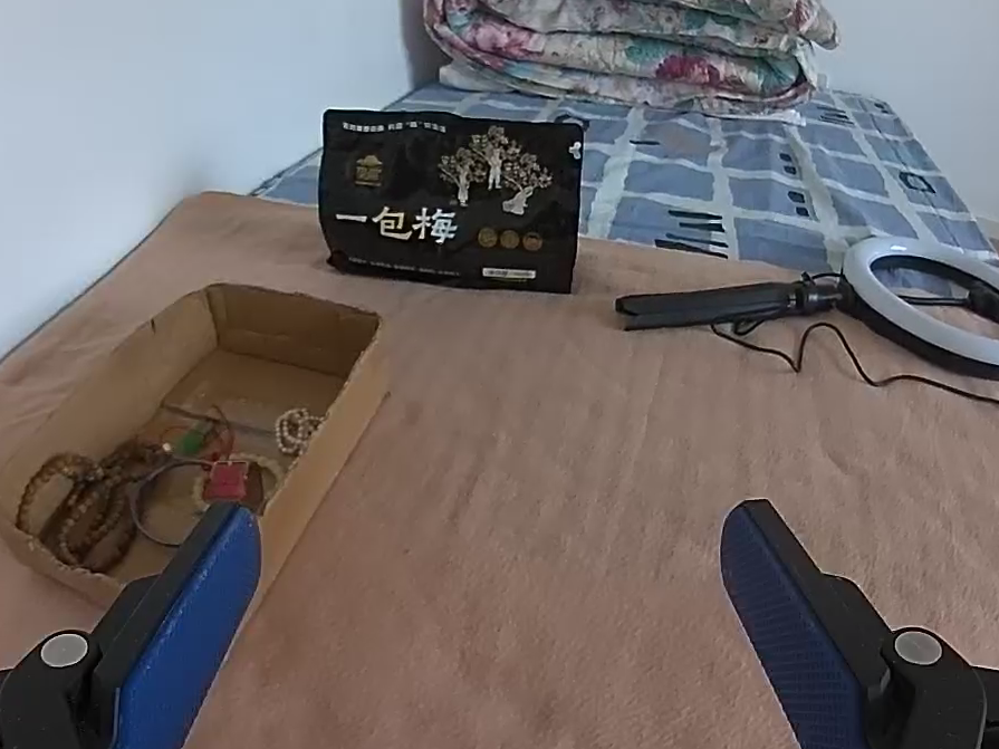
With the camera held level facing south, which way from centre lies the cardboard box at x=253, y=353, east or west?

East

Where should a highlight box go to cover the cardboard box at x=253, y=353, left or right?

Left

